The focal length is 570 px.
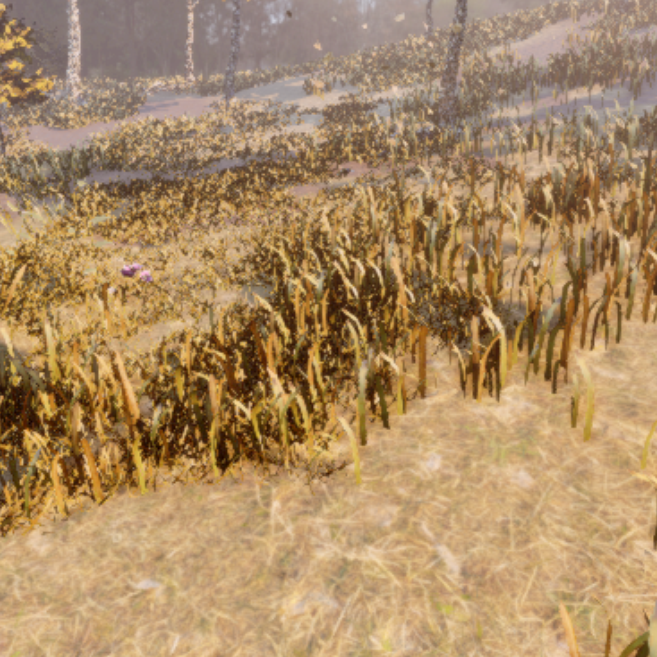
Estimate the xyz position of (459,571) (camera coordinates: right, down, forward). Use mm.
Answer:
(1124, 2174, 5247)

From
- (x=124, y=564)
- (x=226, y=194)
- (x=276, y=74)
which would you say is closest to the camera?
(x=124, y=564)

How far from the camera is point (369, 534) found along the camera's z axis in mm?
5672

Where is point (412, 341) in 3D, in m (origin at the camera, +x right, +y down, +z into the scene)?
(1.13, 0.19, 8.29)

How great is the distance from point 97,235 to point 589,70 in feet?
70.3

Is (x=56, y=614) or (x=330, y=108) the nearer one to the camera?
(x=56, y=614)

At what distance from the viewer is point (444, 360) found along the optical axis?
27.9 feet

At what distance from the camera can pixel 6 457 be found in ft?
21.9

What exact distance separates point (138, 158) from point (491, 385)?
73.4 ft

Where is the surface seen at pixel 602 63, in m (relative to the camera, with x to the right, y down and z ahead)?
(11.08, -10.92, 25.68)

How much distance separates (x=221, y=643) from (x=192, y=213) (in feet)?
45.8

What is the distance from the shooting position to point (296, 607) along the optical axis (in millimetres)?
4956

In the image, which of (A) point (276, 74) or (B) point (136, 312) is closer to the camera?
(B) point (136, 312)

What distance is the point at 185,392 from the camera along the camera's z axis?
8327 millimetres

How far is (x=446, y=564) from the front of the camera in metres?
5.32

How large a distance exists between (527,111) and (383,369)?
1969 centimetres

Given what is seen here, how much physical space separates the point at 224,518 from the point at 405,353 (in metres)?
3.93

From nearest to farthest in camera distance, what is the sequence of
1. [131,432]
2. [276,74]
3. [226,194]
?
[131,432] < [226,194] < [276,74]

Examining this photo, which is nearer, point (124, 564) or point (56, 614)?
point (56, 614)

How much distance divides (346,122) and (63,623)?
2720 centimetres

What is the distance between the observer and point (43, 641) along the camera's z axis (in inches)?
183

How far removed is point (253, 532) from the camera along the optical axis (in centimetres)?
577

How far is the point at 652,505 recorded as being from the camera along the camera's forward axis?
5853mm
